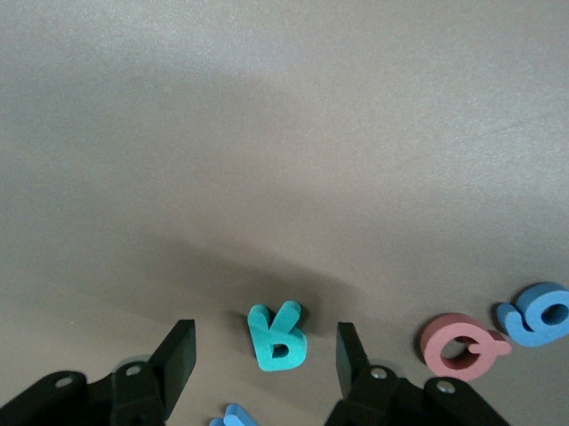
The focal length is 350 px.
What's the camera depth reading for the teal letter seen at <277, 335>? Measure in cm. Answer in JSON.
{"answer_cm": 16.5}

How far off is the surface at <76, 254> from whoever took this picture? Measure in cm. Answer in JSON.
{"answer_cm": 17.2}

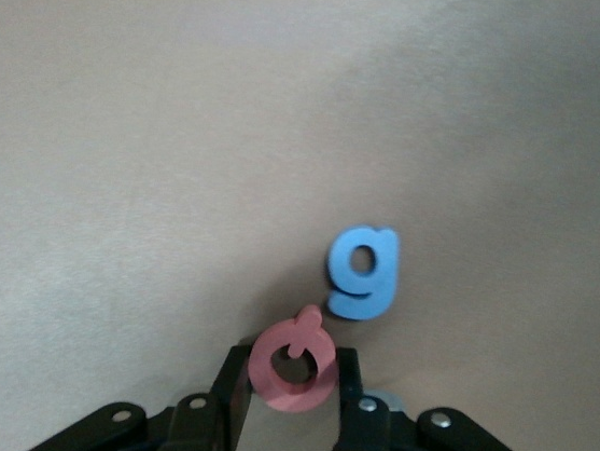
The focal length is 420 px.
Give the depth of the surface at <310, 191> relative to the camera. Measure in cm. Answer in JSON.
{"answer_cm": 15.2}

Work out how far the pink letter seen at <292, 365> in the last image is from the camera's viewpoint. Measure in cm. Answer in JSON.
{"answer_cm": 15.8}

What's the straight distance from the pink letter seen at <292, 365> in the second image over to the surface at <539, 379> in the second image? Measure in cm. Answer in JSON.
{"answer_cm": 9.5}

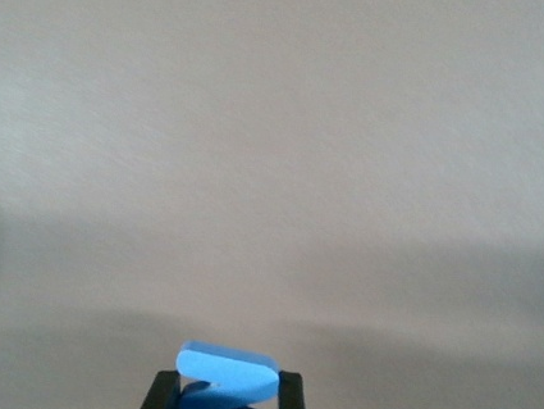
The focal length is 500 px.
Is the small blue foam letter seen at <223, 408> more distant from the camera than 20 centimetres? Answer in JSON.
{"answer": false}

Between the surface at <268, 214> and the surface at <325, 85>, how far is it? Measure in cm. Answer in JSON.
{"answer_cm": 6.8}

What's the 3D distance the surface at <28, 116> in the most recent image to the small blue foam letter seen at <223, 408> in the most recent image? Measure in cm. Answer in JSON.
{"answer_cm": 18.1}

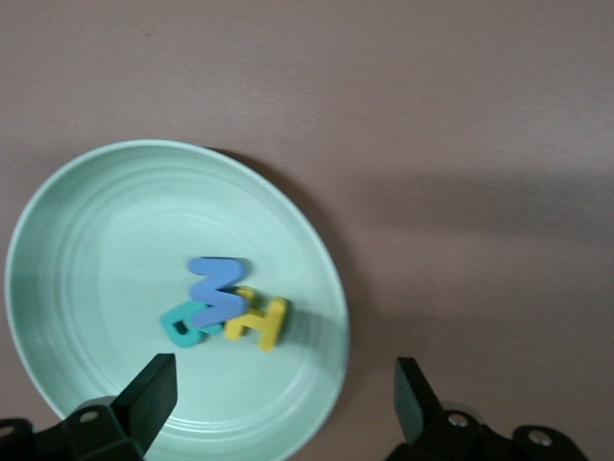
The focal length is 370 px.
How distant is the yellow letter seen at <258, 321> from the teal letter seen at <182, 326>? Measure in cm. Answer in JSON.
{"answer_cm": 4.9}

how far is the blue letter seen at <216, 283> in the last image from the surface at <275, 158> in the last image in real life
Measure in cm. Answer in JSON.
{"answer_cm": 7.6}

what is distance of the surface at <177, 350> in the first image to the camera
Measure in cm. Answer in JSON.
{"answer_cm": 13.1}

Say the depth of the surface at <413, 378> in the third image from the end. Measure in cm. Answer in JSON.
{"answer_cm": 15.7}

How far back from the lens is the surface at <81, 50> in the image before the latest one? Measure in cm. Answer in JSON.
{"answer_cm": 24.5}

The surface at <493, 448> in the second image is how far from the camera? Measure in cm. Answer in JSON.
{"answer_cm": 9.6}

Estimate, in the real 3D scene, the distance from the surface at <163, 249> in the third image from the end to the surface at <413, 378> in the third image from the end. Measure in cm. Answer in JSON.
{"answer_cm": 10.6}

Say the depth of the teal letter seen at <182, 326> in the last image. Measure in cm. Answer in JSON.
{"answer_cm": 22.2}

